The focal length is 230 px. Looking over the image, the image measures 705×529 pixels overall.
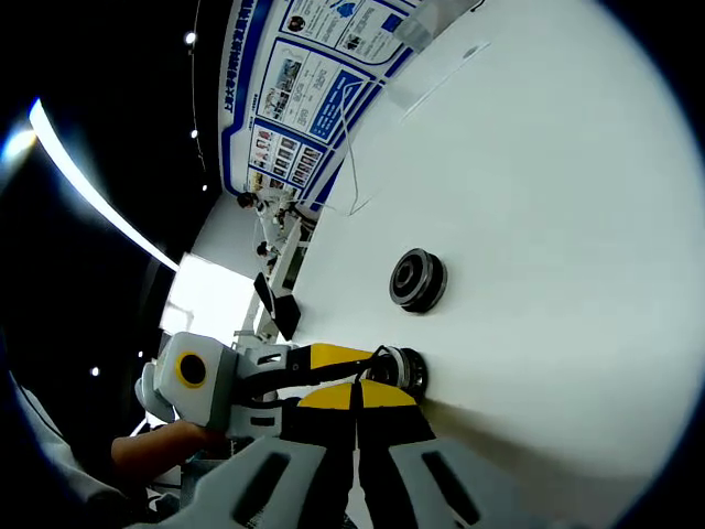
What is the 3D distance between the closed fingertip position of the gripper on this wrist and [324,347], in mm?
41

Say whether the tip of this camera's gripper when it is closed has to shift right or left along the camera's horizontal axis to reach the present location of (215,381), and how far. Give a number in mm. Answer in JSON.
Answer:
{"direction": "left", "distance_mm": 112}

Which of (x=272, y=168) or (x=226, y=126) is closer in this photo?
(x=226, y=126)

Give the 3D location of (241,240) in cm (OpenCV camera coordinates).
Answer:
(-215.4, -60.9, 395.3)

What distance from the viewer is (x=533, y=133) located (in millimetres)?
103

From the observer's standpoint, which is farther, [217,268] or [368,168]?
[217,268]

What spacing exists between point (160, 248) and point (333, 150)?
319.8 centimetres

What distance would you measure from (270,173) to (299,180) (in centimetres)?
50.0

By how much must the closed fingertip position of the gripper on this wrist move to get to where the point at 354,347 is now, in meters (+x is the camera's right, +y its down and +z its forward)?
(-0.007, 0.012, 0.099)

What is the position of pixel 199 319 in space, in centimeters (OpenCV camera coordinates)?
(-279.8, 81.3, 341.4)

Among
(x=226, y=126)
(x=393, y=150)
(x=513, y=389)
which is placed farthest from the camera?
(x=226, y=126)

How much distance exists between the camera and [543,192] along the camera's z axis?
0.304 feet

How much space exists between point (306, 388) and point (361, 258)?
0.197m

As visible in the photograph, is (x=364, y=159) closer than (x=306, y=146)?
Yes

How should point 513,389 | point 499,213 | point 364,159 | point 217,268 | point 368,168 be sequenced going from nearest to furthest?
1. point 513,389
2. point 499,213
3. point 368,168
4. point 364,159
5. point 217,268

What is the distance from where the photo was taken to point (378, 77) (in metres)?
1.576

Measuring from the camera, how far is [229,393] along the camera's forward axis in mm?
152

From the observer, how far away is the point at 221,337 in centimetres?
350.4

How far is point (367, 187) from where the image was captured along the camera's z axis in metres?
0.415

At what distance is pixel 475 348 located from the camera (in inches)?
4.17

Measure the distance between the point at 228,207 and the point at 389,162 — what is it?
4.568 meters

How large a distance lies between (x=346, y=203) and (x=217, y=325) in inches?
158.01

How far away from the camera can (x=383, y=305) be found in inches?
8.11

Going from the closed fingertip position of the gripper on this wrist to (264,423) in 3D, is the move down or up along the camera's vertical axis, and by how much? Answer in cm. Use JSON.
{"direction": "down", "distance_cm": 4.8}

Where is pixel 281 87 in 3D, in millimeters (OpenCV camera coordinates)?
(-805, -1978, 1796)

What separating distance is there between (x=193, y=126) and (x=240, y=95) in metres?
0.913

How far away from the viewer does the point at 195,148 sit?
2.546 m
